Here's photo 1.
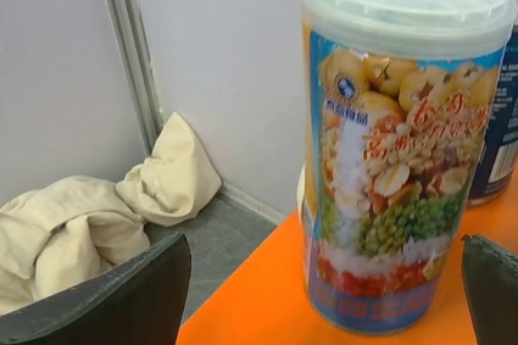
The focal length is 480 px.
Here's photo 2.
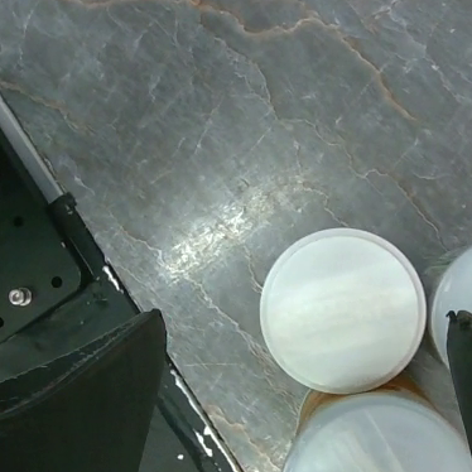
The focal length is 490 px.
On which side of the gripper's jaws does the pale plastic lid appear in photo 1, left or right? right
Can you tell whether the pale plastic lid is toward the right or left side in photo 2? right
